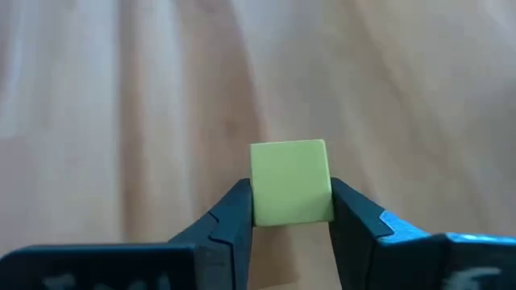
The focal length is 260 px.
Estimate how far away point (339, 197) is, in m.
0.09
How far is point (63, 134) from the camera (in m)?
0.17
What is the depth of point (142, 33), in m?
0.18
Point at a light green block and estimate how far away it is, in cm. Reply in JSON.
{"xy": [291, 184], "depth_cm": 9.5}
